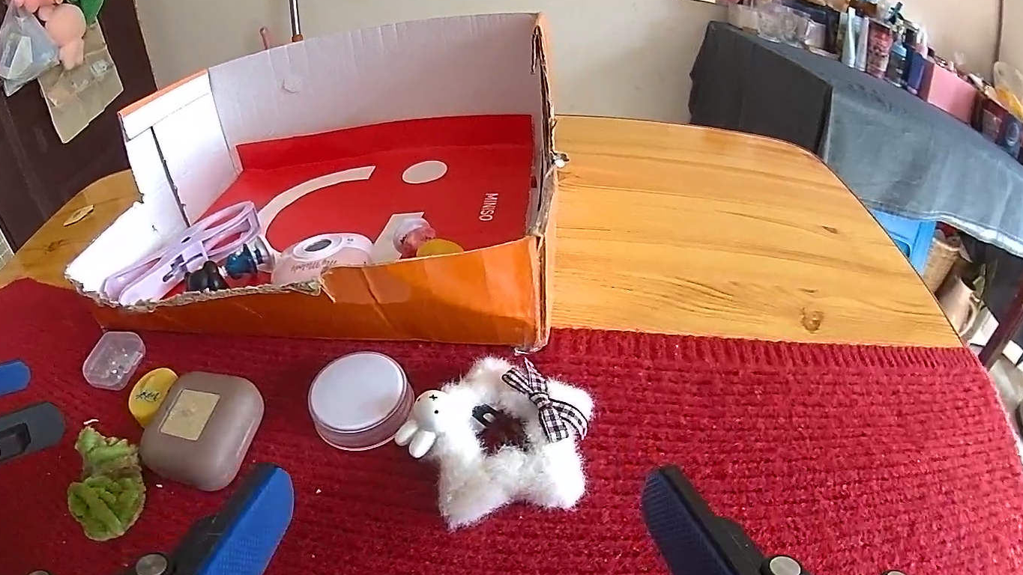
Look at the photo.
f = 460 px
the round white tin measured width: 3.8 cm
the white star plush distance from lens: 14.1 cm
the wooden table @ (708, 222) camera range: 25.6 cm
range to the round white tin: 16.6 cm
